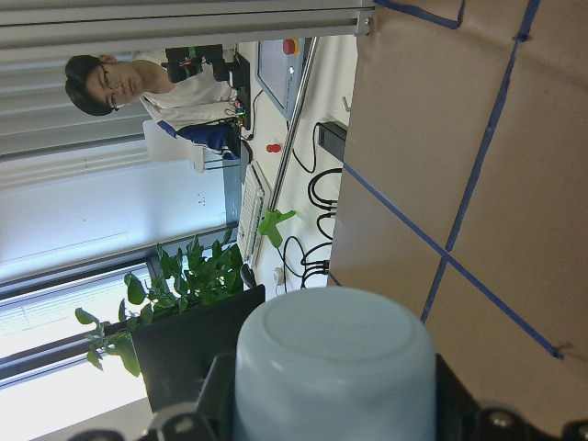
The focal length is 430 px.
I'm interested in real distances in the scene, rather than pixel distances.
How far is it from the spot at pixel (x=445, y=216) over to the spot at pixel (x=558, y=308)? -> 157 mm
Please report the distance between the lens and the spot at pixel (x=327, y=96). -> 822 mm
800 mm — is the spot at pixel (x=445, y=216) closer than that to the camera? (yes/no) -> yes
Which is the more distant of the spot at pixel (x=87, y=102) and the spot at pixel (x=340, y=291)? -> the spot at pixel (x=87, y=102)
Please tell me the depth of the spot at pixel (x=418, y=68) as seen from the camera. -> 494 mm
Depth estimate for the spot at pixel (x=527, y=288), please. -> 431 mm
